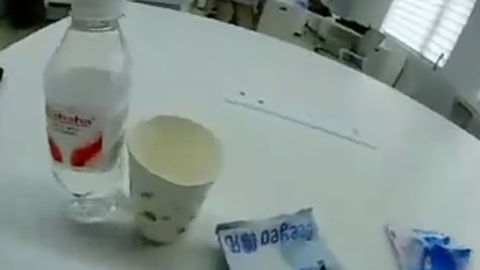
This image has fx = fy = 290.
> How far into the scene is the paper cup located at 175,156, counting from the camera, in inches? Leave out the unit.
7.5
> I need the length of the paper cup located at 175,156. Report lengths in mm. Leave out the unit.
94
